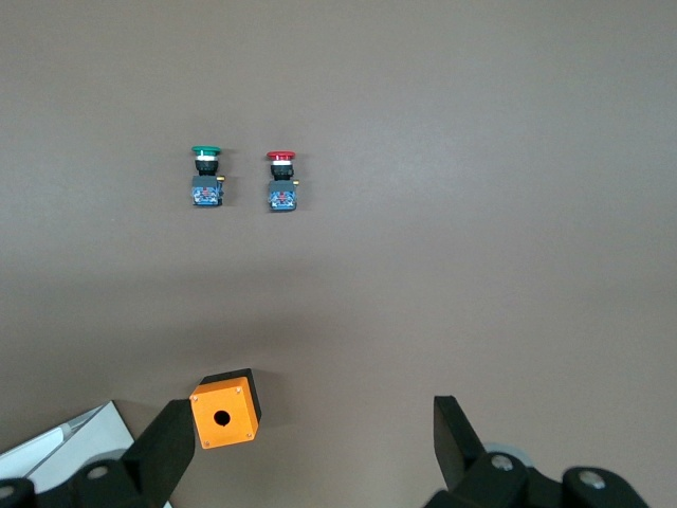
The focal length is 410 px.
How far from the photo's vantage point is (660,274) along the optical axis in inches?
23.26

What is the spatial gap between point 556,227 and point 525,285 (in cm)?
9.4

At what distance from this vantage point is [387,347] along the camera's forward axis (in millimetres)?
600

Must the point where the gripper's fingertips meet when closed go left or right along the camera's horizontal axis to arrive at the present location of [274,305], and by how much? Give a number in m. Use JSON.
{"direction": "left", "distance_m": 0.085}

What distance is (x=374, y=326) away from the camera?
1.956ft

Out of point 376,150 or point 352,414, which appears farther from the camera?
point 352,414

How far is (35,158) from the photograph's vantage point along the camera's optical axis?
1.837 ft

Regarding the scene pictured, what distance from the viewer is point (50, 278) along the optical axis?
58.1 cm

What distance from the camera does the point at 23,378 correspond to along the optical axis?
23.51 inches

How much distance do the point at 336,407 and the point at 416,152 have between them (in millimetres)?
389

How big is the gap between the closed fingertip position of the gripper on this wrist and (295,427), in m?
0.495

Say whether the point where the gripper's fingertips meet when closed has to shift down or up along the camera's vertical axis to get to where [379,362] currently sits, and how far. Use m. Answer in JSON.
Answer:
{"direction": "down", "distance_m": 0.098}

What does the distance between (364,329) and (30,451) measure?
47.9 cm

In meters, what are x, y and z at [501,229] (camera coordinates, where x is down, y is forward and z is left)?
(-0.038, 0.581, -0.229)

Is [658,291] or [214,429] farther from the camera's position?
[658,291]

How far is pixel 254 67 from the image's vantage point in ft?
1.803

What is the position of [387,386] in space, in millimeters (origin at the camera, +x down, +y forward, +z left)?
(195, 608, -69)

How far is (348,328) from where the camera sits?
0.596 m

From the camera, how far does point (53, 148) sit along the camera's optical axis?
1.834 ft

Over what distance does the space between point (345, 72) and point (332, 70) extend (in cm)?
1.7

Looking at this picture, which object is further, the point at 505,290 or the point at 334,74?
the point at 505,290

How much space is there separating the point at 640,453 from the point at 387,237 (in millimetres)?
517

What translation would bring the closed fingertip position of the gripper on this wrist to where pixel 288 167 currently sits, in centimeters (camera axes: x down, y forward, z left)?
(-17.6, 38.0, 5.9)

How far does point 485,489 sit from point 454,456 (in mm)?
29

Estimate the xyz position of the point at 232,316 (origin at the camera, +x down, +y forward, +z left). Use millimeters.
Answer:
(89, 592, 157)
